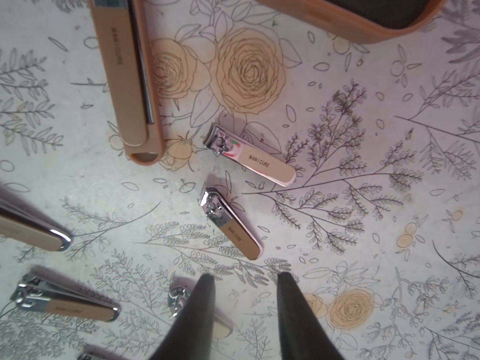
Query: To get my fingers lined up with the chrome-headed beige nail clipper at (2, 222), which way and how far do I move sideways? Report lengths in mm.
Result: Left: 124 mm.
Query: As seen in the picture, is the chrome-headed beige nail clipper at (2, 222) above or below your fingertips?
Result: Above.
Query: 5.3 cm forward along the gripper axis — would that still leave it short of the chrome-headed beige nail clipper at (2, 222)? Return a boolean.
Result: False
